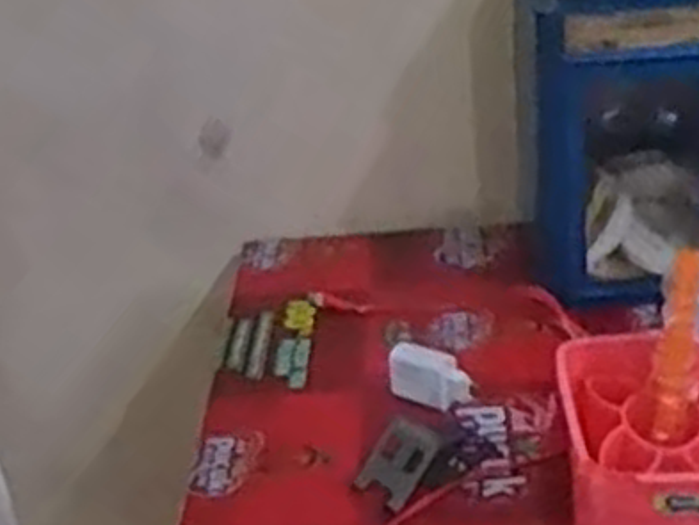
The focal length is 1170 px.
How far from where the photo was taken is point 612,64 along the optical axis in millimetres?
1248

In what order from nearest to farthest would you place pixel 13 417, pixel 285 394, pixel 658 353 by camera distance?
pixel 658 353 → pixel 285 394 → pixel 13 417

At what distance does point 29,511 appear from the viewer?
5.997ft

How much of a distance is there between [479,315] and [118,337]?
0.634 m

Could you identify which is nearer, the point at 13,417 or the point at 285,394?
the point at 285,394

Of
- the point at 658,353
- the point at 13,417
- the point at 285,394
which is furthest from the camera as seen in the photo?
the point at 13,417

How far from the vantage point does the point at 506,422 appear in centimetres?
118.5

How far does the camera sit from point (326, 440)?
1.178 metres

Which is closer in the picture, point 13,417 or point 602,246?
point 602,246

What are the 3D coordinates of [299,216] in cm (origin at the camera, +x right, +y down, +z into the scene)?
(-7.0, -6.7, 166.6)

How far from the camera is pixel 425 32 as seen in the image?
1.537 meters

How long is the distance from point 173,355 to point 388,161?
1.468 feet

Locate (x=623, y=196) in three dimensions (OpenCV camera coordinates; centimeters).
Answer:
(32.9, -7.9, 139.2)

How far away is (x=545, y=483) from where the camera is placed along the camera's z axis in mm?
1114

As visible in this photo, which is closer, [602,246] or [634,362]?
[634,362]

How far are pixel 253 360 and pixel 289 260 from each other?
0.277 m

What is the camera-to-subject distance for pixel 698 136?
4.630 feet

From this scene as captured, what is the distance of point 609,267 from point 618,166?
0.412 ft

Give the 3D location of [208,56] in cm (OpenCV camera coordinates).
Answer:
(-18.4, -27.2, 152.6)

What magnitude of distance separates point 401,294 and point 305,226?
11.54 inches

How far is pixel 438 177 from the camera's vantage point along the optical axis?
1.617m

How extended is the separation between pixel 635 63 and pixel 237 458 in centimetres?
59.3

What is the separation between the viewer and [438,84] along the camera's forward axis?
5.121ft
